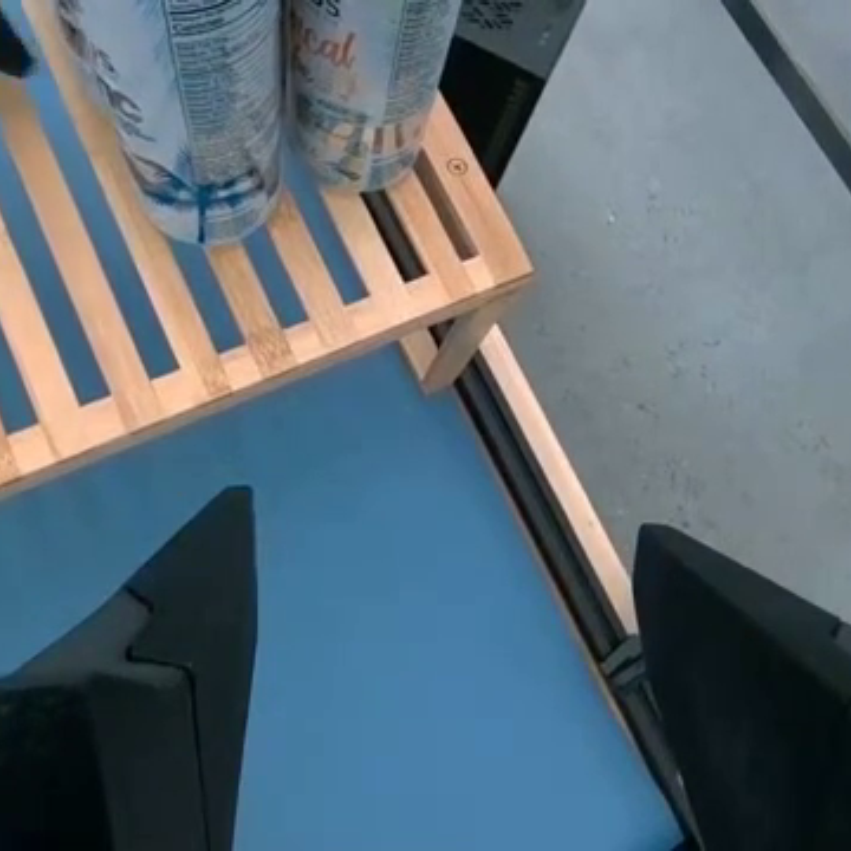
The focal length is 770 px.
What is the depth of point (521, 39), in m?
0.876
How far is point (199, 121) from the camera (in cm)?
22.7
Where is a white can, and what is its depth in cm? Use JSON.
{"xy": [187, 50], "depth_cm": 19.8}
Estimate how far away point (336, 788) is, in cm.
40.9
